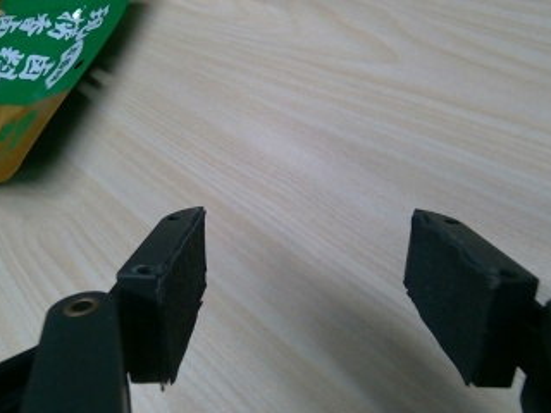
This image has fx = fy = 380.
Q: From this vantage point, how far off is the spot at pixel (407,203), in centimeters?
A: 14.4 cm
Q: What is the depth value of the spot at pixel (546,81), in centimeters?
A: 15.3 cm
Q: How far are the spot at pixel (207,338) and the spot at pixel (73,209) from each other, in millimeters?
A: 100 mm
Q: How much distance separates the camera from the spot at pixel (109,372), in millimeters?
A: 51 mm
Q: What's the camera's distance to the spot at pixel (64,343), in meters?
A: 0.056 m
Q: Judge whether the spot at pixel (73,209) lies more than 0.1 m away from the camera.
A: yes
